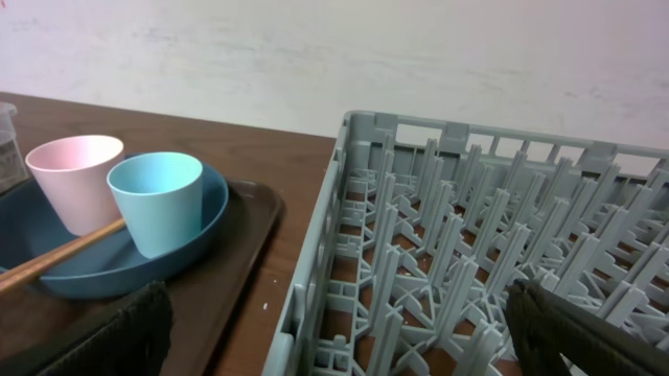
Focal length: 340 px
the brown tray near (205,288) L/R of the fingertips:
left
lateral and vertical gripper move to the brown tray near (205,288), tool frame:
left 0.114 m, down 0.138 m
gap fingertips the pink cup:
0.314 m
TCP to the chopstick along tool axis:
0.112 m
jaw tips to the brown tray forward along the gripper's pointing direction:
0.165 m
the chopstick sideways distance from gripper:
left 0.206 m
